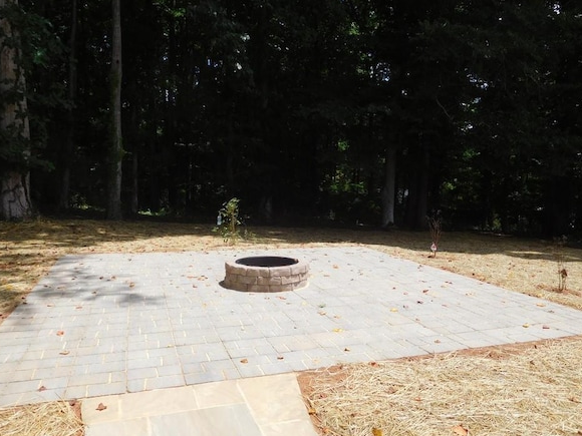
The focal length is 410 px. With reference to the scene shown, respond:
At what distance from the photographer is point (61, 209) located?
1501 cm

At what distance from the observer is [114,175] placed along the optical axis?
41.4 feet

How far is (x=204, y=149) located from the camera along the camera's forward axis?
55.0 feet

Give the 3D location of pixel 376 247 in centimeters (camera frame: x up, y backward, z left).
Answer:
(-67, -956, -197)

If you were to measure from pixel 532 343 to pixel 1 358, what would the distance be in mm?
4434

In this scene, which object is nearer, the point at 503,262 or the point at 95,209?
the point at 503,262

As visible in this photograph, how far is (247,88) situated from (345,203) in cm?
675

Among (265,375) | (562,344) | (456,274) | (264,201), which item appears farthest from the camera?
(264,201)

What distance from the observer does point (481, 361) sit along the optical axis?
3.30 m

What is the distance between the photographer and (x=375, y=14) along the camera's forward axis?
1555cm

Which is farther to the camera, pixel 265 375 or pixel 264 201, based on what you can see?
pixel 264 201

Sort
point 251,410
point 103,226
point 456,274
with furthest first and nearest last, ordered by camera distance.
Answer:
1. point 103,226
2. point 456,274
3. point 251,410

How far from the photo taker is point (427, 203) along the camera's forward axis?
1722 cm

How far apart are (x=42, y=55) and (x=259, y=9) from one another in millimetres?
7095

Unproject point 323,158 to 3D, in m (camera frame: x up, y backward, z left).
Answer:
(1.96, -13.74, -1.07)

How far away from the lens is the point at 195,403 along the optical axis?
8.40 ft

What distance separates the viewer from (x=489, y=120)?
39.8 ft

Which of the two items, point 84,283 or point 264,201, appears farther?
point 264,201

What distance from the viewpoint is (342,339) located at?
12.3 feet

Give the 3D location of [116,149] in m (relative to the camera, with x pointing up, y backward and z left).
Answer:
(2.09, -12.51, 5.33)

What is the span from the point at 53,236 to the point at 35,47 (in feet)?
17.1

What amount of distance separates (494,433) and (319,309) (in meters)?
2.44

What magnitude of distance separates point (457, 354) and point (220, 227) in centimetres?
961
